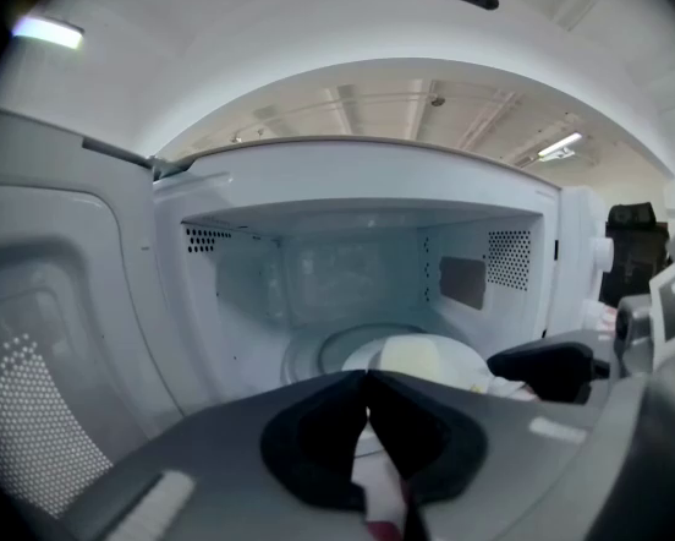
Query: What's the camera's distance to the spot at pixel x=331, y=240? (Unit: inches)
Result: 14 inches
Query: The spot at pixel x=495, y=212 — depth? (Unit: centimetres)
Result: 13 centimetres
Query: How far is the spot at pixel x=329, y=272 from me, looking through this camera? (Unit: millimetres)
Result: 365 millimetres
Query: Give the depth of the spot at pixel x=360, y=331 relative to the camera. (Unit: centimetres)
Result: 31 centimetres
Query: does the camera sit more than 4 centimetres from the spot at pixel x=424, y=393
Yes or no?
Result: yes
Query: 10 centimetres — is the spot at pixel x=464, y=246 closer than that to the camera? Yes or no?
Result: no
